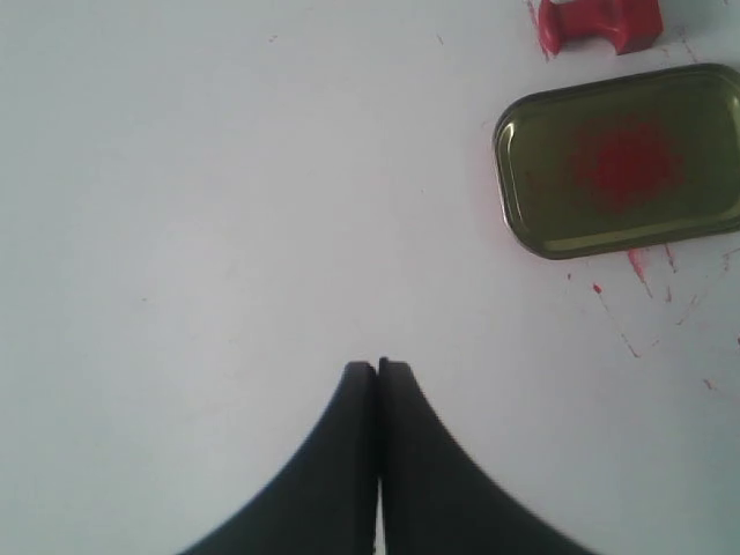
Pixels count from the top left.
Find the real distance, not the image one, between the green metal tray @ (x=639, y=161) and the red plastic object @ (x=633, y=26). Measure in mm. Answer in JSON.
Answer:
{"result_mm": 66}
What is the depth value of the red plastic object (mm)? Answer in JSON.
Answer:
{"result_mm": 279}
